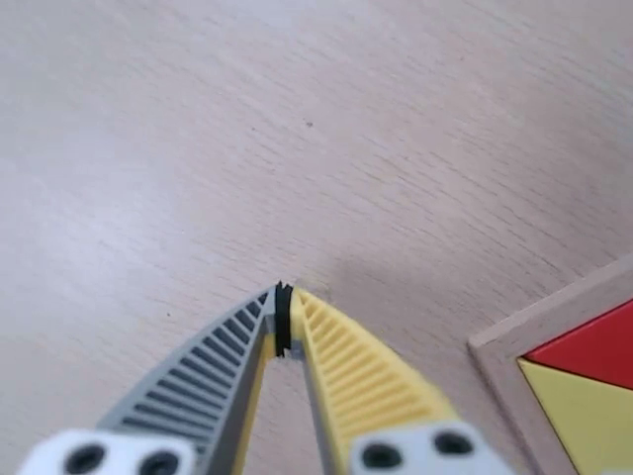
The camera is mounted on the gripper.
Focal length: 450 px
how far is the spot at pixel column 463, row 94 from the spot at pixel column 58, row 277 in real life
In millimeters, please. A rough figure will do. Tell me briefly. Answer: Roughly 144 mm.
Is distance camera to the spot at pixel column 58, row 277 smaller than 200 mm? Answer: yes
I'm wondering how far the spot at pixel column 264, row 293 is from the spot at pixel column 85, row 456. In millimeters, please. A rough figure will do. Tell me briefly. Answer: Estimated: 61 mm.
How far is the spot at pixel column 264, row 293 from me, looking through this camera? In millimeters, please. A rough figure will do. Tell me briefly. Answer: 125 mm, roughly.
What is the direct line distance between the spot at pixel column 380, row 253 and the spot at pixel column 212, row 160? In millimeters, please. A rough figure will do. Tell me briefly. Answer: Looks like 63 mm.
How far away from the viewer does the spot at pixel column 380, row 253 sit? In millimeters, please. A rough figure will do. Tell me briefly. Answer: Looks like 148 mm.
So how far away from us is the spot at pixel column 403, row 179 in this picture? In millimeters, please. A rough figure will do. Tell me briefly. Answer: About 146 mm.
